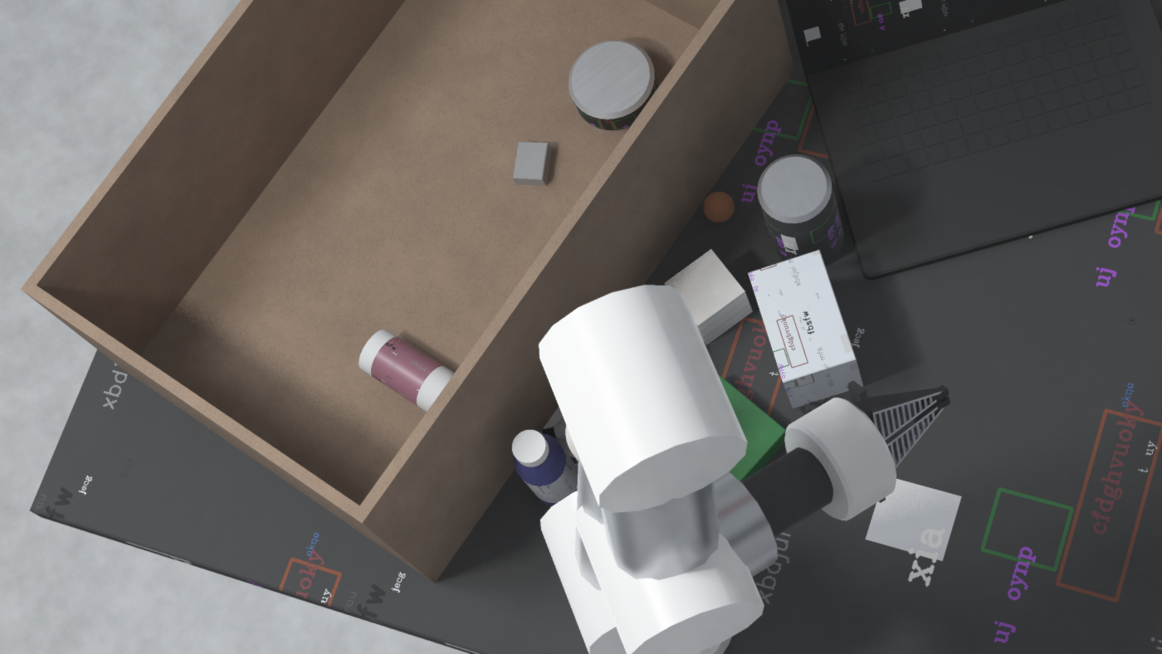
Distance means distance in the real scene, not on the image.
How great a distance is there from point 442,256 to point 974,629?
61.8 centimetres

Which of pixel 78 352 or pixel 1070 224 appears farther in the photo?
pixel 78 352

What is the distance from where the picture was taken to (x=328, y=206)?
81.84 inches

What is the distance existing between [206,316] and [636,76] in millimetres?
483

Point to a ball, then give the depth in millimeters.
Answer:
[719, 207], 1964 millimeters

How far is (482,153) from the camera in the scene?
6.767ft

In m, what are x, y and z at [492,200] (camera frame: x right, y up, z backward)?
(-0.086, 0.123, -2.043)

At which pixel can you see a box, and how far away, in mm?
[805,329], 1853 mm

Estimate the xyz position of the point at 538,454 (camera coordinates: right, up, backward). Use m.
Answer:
(-0.037, -0.110, -1.819)

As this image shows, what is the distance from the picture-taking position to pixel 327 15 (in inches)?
80.10

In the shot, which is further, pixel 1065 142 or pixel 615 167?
pixel 1065 142

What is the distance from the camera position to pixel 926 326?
1.911 metres

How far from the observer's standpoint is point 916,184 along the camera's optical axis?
1.947m

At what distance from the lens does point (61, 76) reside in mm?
3217

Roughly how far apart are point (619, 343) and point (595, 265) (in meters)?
0.505

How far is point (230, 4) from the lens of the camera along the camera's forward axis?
3198mm

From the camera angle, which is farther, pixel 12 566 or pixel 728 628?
pixel 12 566

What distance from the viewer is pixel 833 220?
6.190 ft

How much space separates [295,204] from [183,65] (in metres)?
1.168
